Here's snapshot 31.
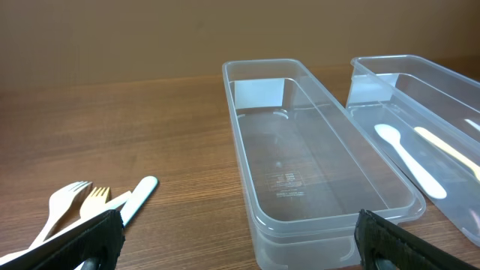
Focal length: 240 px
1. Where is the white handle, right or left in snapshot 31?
right
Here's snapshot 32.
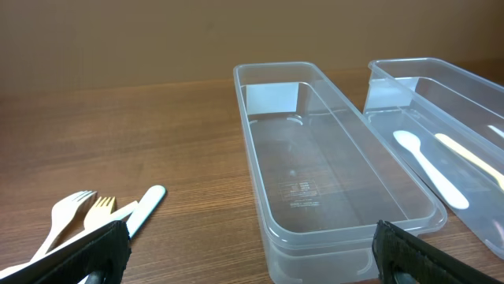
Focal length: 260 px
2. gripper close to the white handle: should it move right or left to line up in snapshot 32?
right
